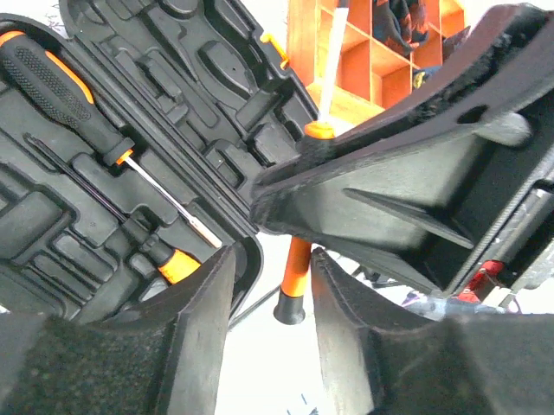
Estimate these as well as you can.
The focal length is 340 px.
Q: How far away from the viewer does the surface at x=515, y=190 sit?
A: 4.1 in
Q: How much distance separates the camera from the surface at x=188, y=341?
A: 2.8 in
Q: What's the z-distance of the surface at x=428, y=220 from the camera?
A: 4.7 in
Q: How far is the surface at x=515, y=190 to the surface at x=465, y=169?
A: 0.7 in
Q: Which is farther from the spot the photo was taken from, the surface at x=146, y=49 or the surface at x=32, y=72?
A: The surface at x=146, y=49
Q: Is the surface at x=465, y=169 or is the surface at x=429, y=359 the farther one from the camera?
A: The surface at x=465, y=169
